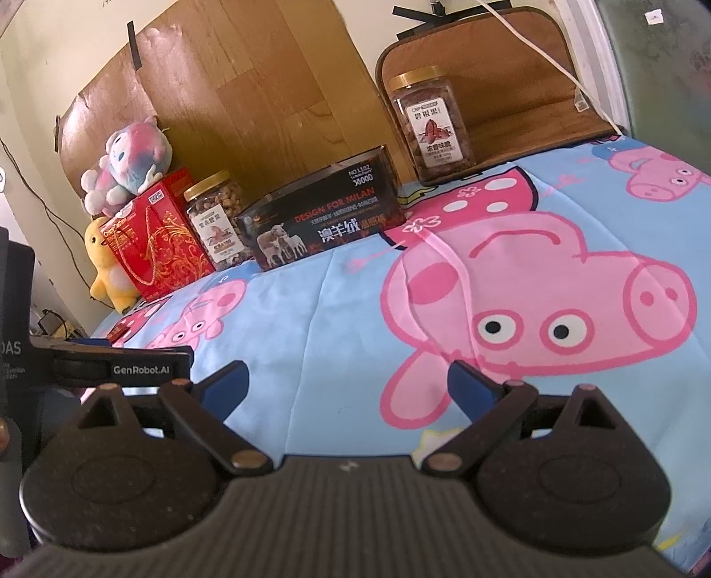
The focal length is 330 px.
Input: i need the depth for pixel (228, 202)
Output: Pixel (228, 202) sits about 50.0 cm away.
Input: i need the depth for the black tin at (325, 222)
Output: The black tin at (325, 222) sits about 38.2 cm away.
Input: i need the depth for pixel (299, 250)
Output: Pixel (299, 250) sits about 40.7 cm away.
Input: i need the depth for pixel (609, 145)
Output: Pixel (609, 145) sits about 31.3 cm away.
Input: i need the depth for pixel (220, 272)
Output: Pixel (220, 272) sits about 54.4 cm away.
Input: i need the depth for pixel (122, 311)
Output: Pixel (122, 311) sits about 62.8 cm away.
